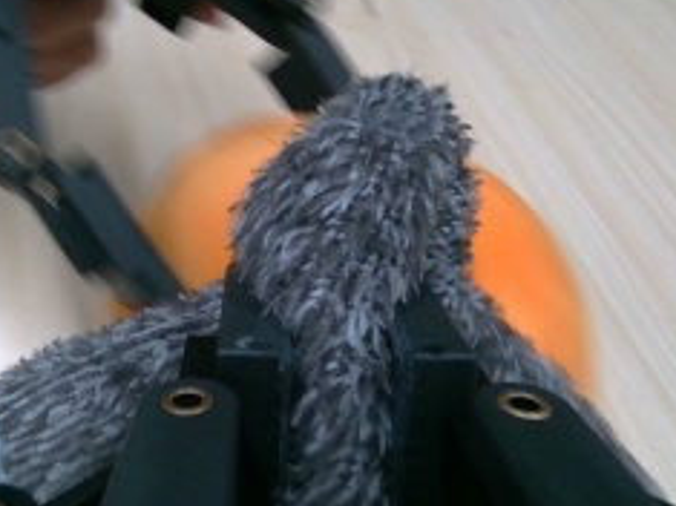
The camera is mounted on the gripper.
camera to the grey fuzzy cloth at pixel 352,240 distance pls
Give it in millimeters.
Around 82 millimeters

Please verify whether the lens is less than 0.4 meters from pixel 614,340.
Yes

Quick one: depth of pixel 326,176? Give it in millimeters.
Around 87 millimeters

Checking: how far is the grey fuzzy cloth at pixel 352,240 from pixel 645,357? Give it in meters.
Around 0.24 meters

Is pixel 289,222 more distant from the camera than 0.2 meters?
No

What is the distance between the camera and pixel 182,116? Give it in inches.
Around 12 inches

